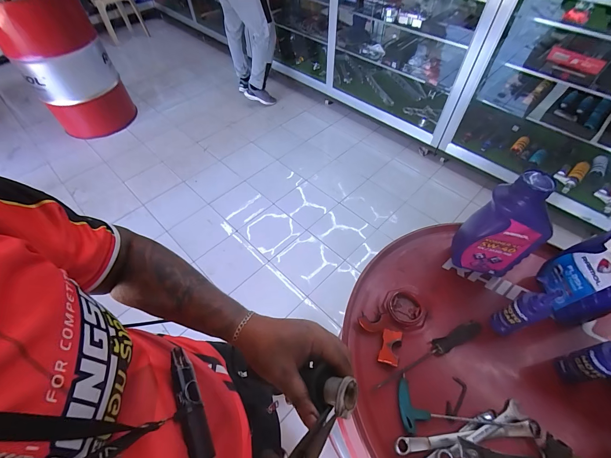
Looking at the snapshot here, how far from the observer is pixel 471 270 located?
0.590 m

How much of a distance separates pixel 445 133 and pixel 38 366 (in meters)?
2.113

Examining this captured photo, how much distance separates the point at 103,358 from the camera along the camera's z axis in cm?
22.7

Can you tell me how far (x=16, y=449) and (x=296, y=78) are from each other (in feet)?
8.472

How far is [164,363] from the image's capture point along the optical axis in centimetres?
34.6

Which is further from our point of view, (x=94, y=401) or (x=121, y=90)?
(x=121, y=90)

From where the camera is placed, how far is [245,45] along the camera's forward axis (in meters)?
2.246

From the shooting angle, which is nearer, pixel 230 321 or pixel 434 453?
pixel 230 321

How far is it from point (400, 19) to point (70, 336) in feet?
7.185

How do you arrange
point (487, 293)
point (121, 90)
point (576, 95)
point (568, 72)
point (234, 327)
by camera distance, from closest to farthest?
point (234, 327)
point (487, 293)
point (568, 72)
point (576, 95)
point (121, 90)

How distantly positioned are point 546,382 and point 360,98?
2.140 metres

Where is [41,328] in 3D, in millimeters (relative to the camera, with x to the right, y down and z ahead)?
(-179, 68, 194)

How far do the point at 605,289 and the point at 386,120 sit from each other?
1.932m

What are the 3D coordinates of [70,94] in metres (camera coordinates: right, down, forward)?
(-1.608, -0.922, 1.959)

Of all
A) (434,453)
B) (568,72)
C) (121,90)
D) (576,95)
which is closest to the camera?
(434,453)

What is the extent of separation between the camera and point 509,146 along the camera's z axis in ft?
5.844

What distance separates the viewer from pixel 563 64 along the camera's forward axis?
1.415m

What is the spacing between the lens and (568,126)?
1512mm

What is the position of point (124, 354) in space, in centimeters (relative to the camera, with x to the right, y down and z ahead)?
(-15.8, 10.9, 25.0)

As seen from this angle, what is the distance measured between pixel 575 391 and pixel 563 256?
0.735ft

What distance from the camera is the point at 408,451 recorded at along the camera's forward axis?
413 mm

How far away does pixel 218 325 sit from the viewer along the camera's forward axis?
33.2 cm

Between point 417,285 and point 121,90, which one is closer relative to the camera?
point 417,285
